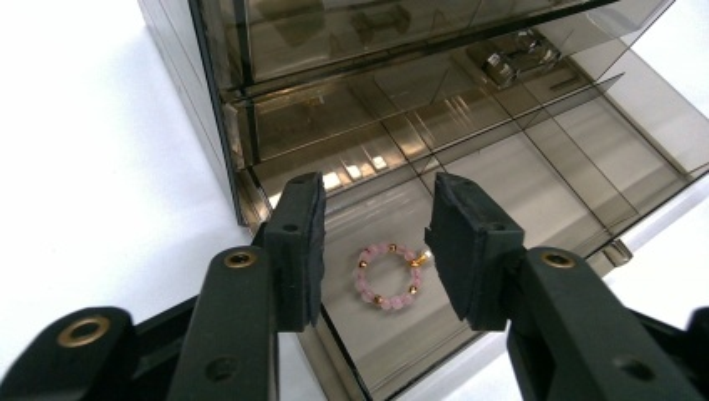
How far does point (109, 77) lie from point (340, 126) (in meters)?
0.126

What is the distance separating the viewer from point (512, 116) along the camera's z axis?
197 millimetres

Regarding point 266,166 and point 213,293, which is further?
point 266,166

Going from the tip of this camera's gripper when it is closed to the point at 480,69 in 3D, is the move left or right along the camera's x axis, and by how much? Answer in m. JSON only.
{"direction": "right", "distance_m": 0.039}

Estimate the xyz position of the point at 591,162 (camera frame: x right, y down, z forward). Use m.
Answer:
(0.127, -0.020, 0.194)

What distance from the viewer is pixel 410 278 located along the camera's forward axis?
14.4 cm

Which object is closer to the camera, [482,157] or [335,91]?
[335,91]

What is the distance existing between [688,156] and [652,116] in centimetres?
3.0

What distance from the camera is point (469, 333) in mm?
138

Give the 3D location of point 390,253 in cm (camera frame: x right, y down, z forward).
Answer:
(1.5, 2.1, 14.8)

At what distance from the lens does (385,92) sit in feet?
0.386

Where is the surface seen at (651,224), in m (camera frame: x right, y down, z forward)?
(0.149, 0.012, 0.181)

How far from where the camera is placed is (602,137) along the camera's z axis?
0.674 feet

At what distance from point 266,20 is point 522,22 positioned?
0.315 ft

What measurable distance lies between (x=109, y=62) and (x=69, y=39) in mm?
25

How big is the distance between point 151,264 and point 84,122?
7.6 cm

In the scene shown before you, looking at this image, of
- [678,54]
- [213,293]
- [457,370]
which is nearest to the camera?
[213,293]

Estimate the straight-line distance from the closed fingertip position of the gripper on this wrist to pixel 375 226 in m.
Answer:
0.039

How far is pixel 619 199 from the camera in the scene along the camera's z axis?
0.605 feet

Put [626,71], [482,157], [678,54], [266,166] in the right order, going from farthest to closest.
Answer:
[678,54] → [626,71] → [482,157] → [266,166]

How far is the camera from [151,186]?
147 mm

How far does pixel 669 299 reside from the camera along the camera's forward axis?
16.1 centimetres

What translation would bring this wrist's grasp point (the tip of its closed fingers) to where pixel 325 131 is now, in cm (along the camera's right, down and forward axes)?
(-1.9, -3.0, 0.5)

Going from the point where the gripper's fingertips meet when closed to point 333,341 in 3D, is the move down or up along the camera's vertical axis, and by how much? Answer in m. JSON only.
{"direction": "down", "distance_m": 0.042}

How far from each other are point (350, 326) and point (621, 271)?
0.128 m

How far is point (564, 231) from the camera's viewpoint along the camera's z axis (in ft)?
0.553

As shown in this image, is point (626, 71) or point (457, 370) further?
point (626, 71)
